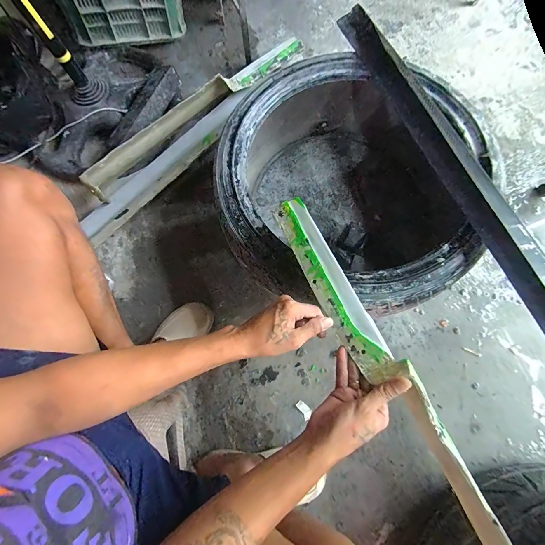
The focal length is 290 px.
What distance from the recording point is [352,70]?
0.663m

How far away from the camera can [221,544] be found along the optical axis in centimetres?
30.1

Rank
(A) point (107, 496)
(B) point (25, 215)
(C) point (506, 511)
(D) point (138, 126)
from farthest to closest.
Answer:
(D) point (138, 126) > (C) point (506, 511) > (B) point (25, 215) > (A) point (107, 496)

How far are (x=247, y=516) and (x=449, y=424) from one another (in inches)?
22.68

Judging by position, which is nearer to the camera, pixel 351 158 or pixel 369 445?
pixel 369 445

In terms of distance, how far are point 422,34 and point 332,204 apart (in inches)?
27.44

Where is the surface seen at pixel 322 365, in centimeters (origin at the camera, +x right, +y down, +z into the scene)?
(12.2, 22.5, 70.9)

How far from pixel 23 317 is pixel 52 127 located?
744mm

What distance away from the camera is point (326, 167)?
33.87 inches

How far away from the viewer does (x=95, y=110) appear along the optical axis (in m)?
0.848

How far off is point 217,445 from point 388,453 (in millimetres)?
390

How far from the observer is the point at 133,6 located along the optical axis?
0.869 meters

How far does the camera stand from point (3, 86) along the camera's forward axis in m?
0.783

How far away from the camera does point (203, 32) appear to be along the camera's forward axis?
100.1 cm

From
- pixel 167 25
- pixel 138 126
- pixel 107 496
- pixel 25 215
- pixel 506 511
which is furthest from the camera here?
pixel 167 25

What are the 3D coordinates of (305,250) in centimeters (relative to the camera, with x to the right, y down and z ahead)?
(5.3, -3.5, 46.3)

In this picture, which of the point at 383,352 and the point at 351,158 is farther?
the point at 351,158

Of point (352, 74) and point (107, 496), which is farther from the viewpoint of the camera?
point (352, 74)

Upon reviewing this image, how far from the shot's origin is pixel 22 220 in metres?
0.385

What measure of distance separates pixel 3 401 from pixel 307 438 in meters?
0.317

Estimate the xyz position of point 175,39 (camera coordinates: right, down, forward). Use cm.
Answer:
(-32.8, -78.5, 98.4)

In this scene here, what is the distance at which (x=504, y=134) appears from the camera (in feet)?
2.843

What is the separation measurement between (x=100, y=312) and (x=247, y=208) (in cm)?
31.8
